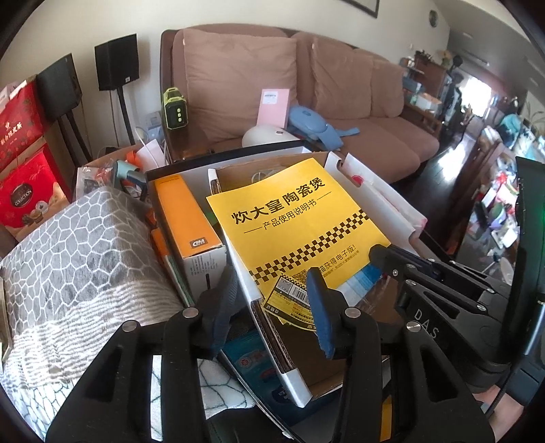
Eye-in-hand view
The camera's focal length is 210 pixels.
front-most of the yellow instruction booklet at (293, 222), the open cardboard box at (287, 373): The open cardboard box.
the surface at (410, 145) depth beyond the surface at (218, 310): 96 centimeters.
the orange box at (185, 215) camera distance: 20 centimeters.
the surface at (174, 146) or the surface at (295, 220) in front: The surface at (295, 220).
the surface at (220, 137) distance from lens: 74 centimeters.
